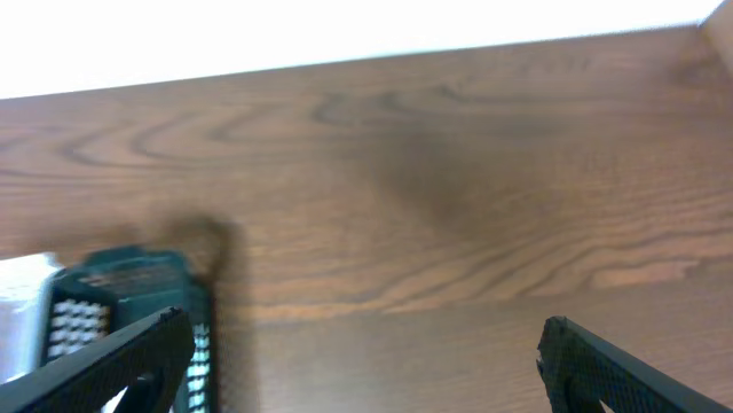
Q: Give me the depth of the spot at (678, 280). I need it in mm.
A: 388 millimeters
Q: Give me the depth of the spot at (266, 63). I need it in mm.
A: 507 millimeters
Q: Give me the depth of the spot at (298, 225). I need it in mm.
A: 429 millimeters
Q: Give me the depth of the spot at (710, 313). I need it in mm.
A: 374 millimeters
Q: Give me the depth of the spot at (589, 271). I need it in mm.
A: 395 millimeters
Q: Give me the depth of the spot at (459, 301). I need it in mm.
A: 389 millimeters
